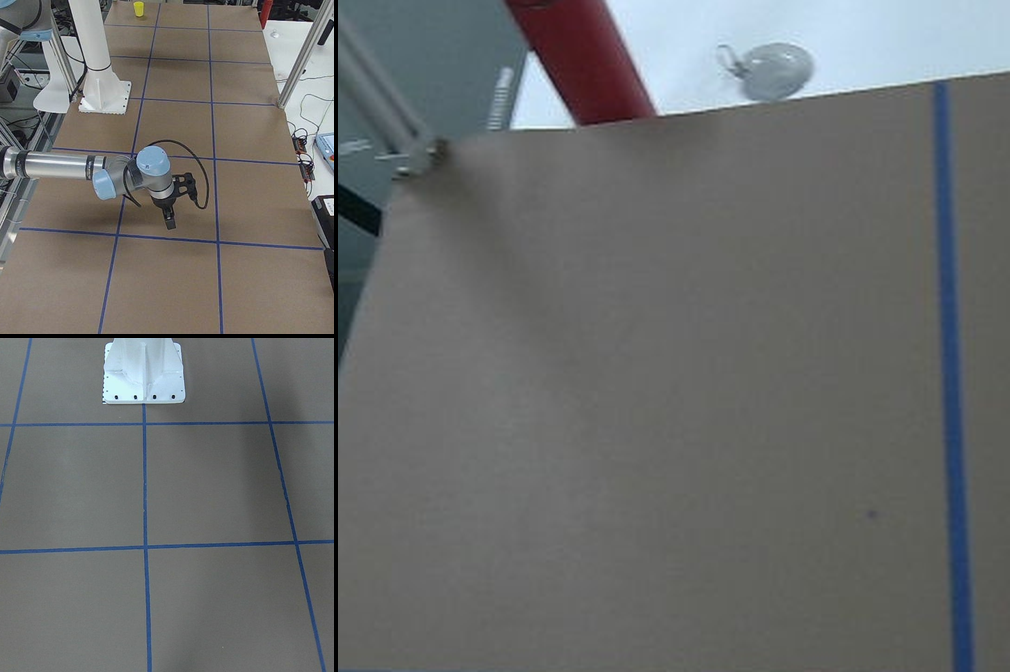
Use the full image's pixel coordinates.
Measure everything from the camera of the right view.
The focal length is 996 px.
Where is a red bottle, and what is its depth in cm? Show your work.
Location: (572, 29)
Endpoints: (528, 43), (605, 4)
Size in pixels = sqrt((605 - 528)^2 + (43 - 4)^2) = 86 px
Actual size ≈ 5.7 cm
Depth = focal length * actual size / size in pixels = 996 * 5.7 / 86 = 66.0 cm
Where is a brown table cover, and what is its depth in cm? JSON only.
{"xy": [643, 420], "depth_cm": 57.8}
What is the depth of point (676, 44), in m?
0.87
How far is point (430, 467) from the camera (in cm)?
59.5
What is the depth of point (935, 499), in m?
0.51
